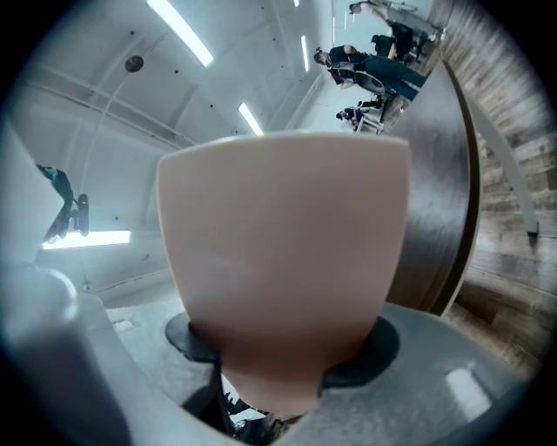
foreground pick, the spot at pixel (250, 123) vs the spot at pixel (240, 124) ... The spot at pixel (250, 123)
closer to viewer the spot at pixel (156, 214) vs the spot at pixel (167, 286) ... The spot at pixel (156, 214)
range to the spot at pixel (204, 111) ... 2.04 m
